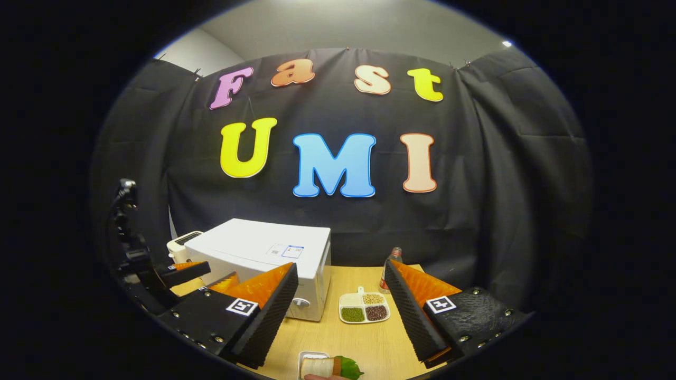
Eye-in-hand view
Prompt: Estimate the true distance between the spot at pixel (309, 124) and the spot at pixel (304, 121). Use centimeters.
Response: Somewhere around 3 cm.

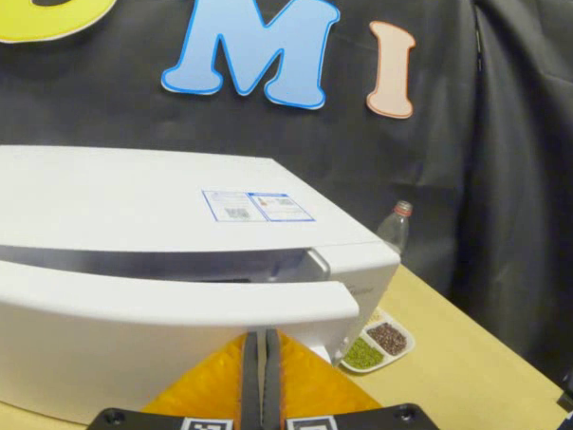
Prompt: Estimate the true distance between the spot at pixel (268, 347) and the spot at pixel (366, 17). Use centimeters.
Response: Somewhere around 80 cm.

